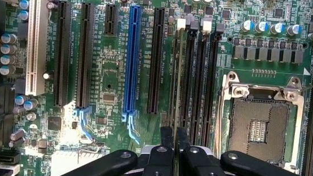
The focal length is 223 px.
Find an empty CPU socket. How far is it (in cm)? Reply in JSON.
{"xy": [257, 125], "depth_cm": 19.6}
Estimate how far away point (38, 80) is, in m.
0.183
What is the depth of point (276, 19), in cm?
19.2
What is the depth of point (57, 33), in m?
0.186
